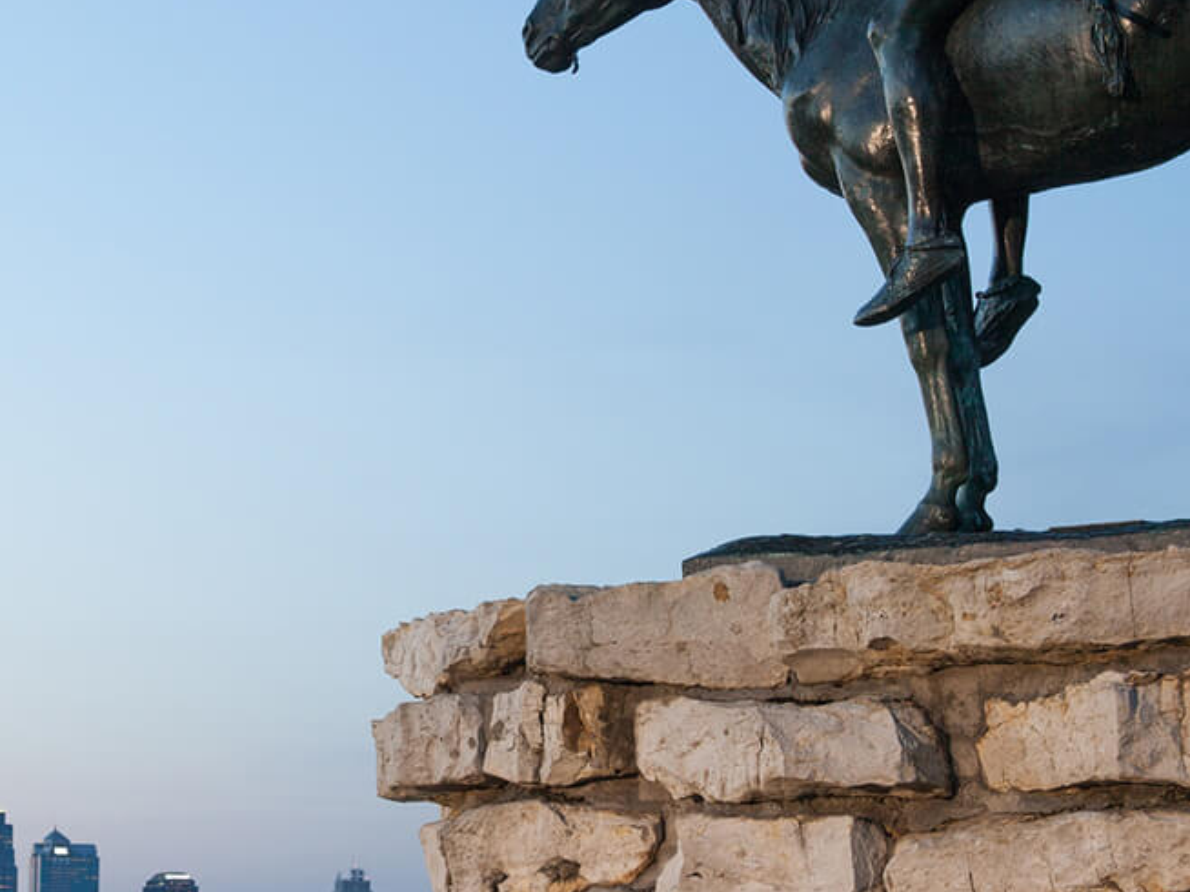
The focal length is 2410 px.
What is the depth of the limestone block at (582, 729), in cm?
468.0
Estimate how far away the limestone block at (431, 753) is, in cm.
488.3
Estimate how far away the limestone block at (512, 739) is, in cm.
473.0
